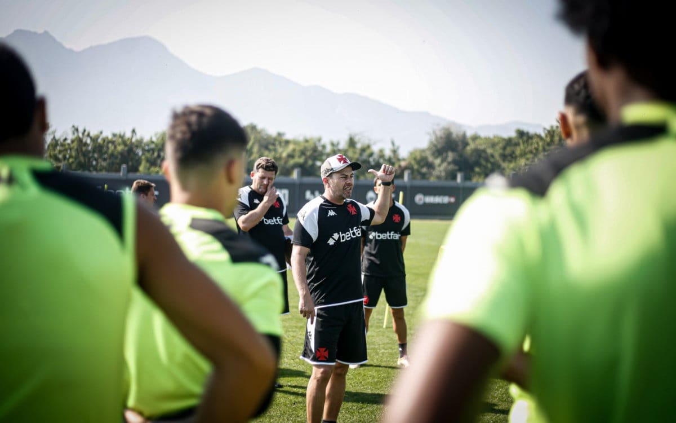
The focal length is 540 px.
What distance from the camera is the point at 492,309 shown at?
989mm

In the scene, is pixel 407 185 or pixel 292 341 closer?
pixel 292 341

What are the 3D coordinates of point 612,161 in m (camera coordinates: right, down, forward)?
(0.54, -0.10, 1.07)

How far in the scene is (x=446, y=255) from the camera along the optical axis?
1054 millimetres

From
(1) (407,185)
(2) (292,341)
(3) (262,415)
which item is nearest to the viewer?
(3) (262,415)

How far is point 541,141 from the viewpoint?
246 ft

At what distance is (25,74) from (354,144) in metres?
77.9

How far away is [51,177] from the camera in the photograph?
4.57ft

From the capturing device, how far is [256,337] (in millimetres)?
1415

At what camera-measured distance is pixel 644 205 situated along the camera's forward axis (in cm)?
102

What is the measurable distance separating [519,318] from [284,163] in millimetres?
78979

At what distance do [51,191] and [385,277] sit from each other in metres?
7.96

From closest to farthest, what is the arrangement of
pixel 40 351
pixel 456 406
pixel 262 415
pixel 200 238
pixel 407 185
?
pixel 456 406 → pixel 40 351 → pixel 200 238 → pixel 262 415 → pixel 407 185

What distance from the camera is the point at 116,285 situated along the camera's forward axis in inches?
52.6

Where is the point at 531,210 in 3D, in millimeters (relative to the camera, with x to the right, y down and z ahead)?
(379, -2, 1062)

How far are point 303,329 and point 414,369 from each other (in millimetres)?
9677

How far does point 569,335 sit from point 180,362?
1345 millimetres

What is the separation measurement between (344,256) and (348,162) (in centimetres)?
128

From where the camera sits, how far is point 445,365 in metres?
0.97

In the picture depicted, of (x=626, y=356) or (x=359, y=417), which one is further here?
(x=359, y=417)

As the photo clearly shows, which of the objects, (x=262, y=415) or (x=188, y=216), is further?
(x=262, y=415)

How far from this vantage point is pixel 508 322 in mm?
997

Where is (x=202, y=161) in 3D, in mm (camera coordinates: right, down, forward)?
(-521, -194, 2086)
